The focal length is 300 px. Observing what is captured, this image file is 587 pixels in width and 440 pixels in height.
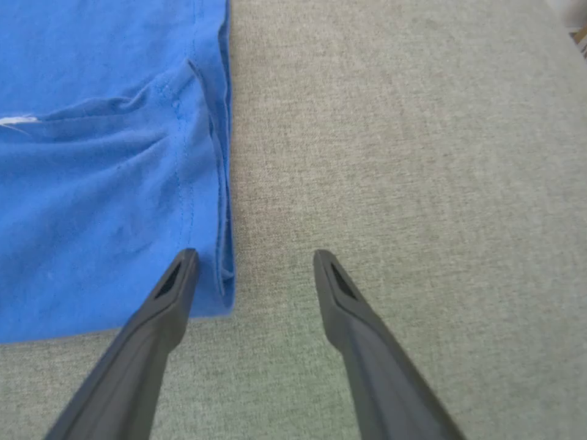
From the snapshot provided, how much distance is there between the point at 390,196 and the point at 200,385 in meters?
0.12

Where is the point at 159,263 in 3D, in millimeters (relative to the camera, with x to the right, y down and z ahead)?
(-53, 17, 114)

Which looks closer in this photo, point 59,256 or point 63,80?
point 59,256

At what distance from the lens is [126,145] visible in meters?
0.12

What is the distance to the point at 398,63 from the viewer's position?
0.17 m

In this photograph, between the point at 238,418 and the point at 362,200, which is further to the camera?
the point at 362,200

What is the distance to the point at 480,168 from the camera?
0.16 metres

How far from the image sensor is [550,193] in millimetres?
167

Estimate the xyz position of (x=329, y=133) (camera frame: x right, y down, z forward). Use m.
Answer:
(0.017, -0.042, 0.151)

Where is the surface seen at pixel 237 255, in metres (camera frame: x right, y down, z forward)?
(-0.024, 0.016, 0.129)

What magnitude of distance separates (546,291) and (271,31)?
19.2cm

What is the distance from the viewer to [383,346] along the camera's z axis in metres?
0.07

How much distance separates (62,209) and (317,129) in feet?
0.39

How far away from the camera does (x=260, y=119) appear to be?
14.7cm

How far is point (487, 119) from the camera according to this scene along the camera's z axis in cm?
17.2

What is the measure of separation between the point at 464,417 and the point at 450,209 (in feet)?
0.30

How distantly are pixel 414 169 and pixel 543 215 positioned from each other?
71 mm

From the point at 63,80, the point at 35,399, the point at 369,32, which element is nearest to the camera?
the point at 35,399

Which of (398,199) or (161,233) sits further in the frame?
(398,199)

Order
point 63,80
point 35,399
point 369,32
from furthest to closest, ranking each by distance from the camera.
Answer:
1. point 369,32
2. point 63,80
3. point 35,399

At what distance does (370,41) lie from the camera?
17.4 centimetres

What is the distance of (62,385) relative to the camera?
11.1cm

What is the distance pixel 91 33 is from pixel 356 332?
19.1 centimetres
